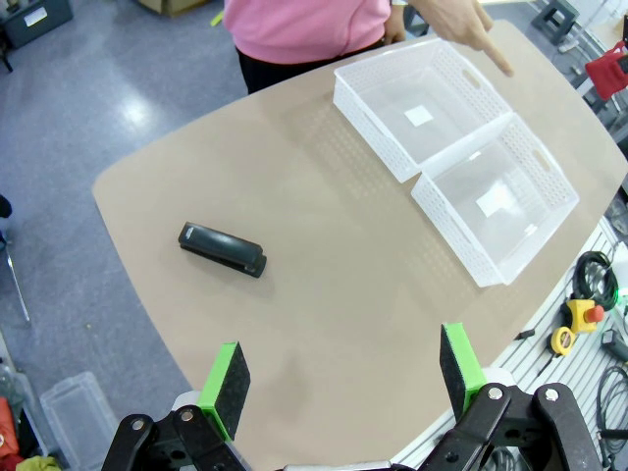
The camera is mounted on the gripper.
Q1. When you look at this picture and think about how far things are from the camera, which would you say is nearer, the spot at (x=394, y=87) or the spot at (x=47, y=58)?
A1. the spot at (x=394, y=87)

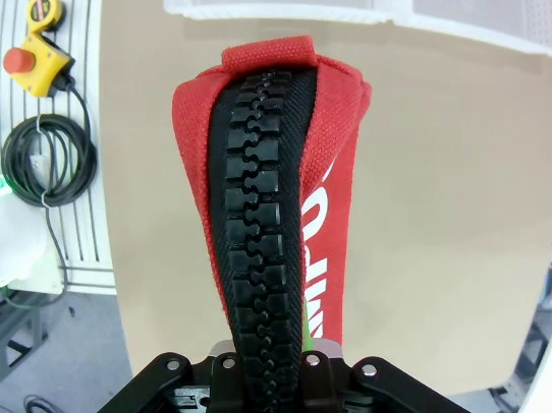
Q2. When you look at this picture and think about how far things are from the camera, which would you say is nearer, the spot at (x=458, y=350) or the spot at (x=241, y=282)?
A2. the spot at (x=241, y=282)

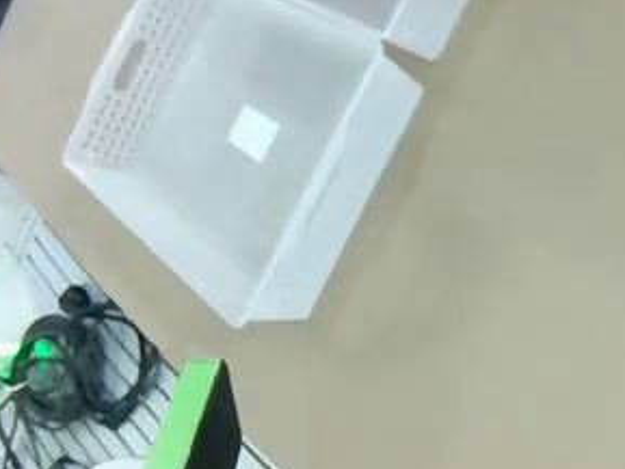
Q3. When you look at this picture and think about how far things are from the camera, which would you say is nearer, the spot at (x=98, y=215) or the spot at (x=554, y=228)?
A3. the spot at (x=554, y=228)

